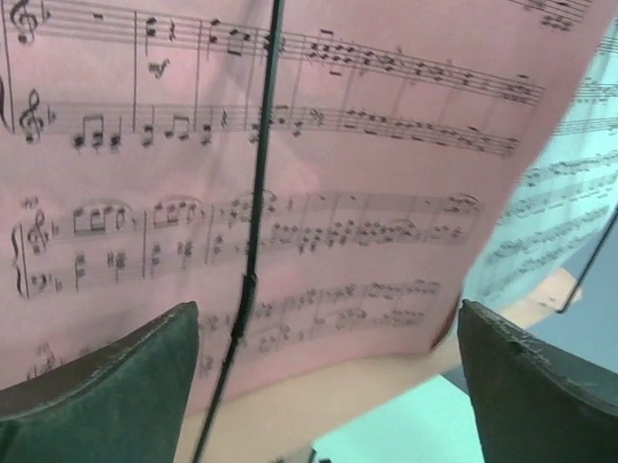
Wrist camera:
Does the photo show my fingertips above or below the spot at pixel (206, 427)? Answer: Above.
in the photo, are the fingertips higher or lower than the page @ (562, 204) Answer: Lower.
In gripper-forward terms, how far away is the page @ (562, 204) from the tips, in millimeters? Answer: 125mm.
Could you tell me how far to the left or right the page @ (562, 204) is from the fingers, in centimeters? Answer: 13.7cm to the right.
